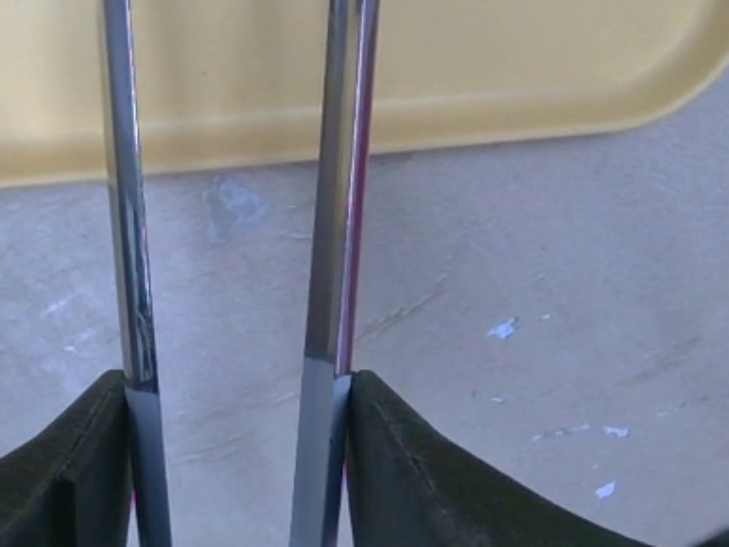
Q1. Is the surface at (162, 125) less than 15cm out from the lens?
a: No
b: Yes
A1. a

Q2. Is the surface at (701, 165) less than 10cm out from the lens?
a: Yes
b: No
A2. b

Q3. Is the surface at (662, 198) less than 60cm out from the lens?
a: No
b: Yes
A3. b

